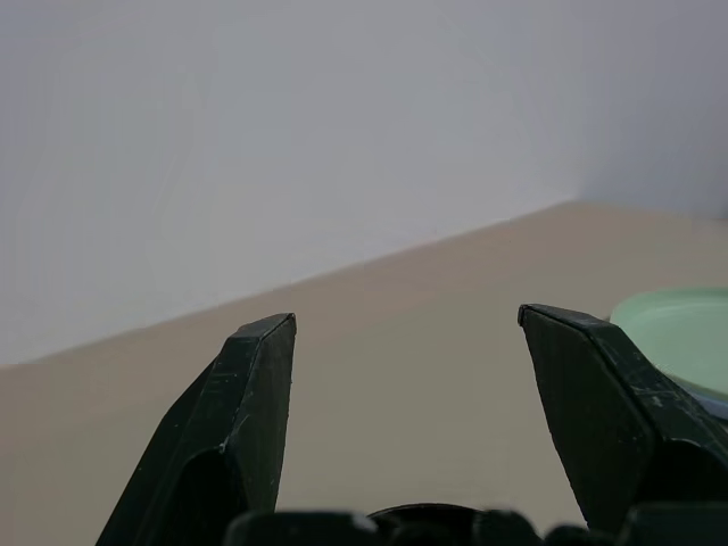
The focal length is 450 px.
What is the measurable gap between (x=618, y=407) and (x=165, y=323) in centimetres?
56.5

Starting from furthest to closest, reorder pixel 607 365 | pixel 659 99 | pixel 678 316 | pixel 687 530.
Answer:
pixel 659 99 → pixel 678 316 → pixel 607 365 → pixel 687 530

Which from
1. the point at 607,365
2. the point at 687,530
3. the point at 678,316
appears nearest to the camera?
the point at 687,530

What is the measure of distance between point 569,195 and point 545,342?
82.0cm

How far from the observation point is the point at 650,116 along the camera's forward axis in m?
0.837

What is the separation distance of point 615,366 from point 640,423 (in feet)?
0.033

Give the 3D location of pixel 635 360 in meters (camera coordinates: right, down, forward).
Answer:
(0.043, 0.014, 0.071)

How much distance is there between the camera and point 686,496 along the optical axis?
6.1 centimetres

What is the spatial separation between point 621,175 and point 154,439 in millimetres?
970

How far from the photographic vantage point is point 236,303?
58.3 centimetres

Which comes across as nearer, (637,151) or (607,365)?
(607,365)

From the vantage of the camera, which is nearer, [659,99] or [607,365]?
[607,365]

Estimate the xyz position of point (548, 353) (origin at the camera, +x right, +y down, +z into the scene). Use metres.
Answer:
(0.038, 0.016, 0.092)

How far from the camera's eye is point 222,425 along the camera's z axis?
0.062 meters

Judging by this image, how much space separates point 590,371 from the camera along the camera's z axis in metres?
0.074

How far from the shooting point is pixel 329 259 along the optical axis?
0.654m

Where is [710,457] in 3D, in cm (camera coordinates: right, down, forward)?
(4.5, 2.4, 5.8)

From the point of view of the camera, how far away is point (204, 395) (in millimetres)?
67

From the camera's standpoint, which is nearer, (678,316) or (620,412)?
(620,412)

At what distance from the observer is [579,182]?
82.3 centimetres

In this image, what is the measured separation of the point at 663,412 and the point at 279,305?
1.709ft

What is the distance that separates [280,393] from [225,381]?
0.018 meters

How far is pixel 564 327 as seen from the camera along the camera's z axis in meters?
0.084
